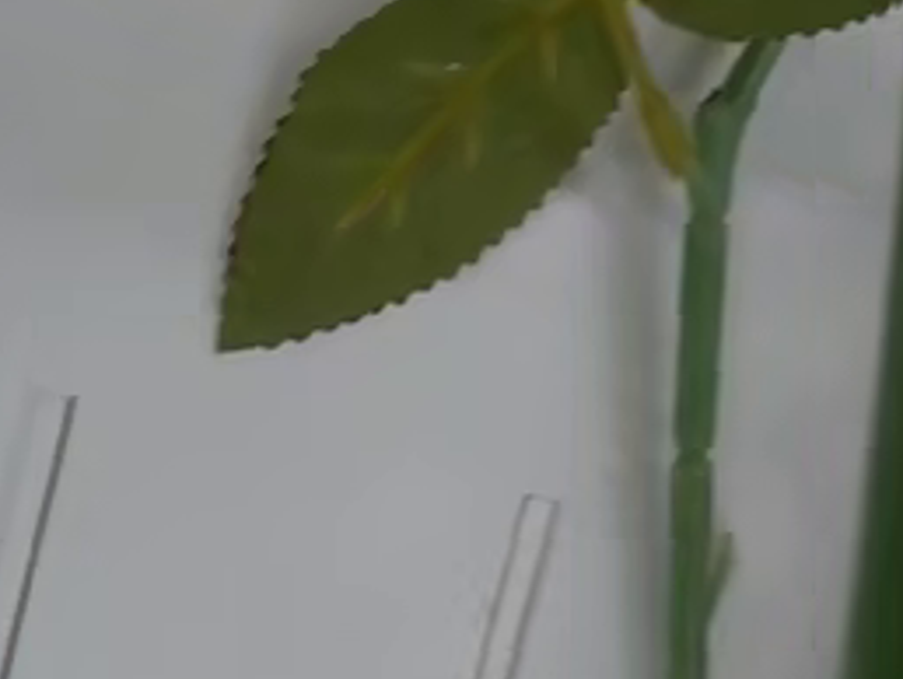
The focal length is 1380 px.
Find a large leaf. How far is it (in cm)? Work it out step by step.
Location: (428, 131)
Endpoints: (226, 285), (595, 8)
Span in the image = √((595 − 226)² + (285 − 8)²) = 461 px
Real span ≈ 5.3 cm
Distance = focal length × real span / span in the image = 1380 × 5.3 / 461 = 15.9 cm
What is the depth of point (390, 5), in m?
0.157
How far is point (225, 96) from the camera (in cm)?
15.5
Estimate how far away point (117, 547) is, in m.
0.159
